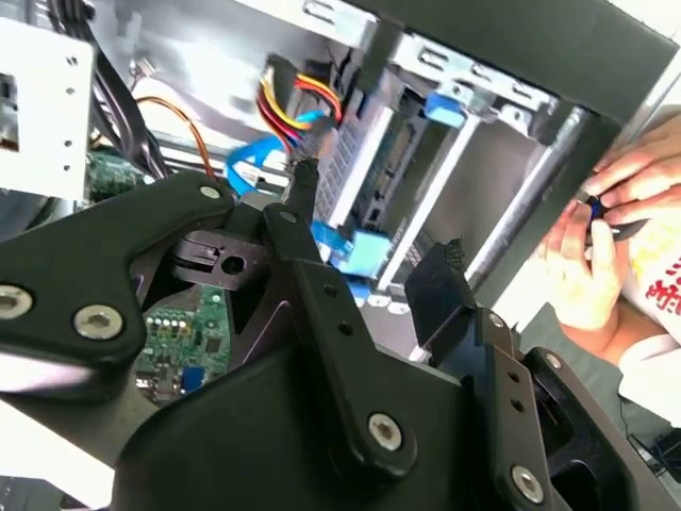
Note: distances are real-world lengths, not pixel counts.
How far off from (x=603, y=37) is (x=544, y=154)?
0.173 ft

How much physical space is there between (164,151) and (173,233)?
0.858ft

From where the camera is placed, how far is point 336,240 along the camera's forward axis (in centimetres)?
17.3

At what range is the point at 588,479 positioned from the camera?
9.0 centimetres

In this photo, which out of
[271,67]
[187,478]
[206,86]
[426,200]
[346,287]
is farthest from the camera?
[206,86]

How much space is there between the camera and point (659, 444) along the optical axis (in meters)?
2.693

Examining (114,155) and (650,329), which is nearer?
(114,155)

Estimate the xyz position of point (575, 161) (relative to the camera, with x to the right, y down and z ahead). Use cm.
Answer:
(11.2, -4.4, 19.8)

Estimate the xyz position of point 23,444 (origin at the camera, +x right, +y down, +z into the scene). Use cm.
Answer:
(-4.3, 2.6, 5.7)

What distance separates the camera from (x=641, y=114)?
0.408 meters

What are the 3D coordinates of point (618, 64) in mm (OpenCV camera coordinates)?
(117, -79, 174)

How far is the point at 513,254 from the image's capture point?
22.6 centimetres

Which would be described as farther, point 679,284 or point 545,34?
point 679,284

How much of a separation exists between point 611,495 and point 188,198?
10.9 centimetres

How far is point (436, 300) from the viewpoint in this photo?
0.434 ft

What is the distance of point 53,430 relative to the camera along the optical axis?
5.5 centimetres

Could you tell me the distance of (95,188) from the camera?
313 millimetres

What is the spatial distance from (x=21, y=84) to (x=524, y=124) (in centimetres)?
20.2

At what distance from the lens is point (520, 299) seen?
536 millimetres

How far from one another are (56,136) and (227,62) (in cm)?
17.3

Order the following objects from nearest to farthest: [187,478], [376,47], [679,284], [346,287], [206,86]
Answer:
[187,478]
[346,287]
[376,47]
[206,86]
[679,284]

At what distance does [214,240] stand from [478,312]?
0.244 ft
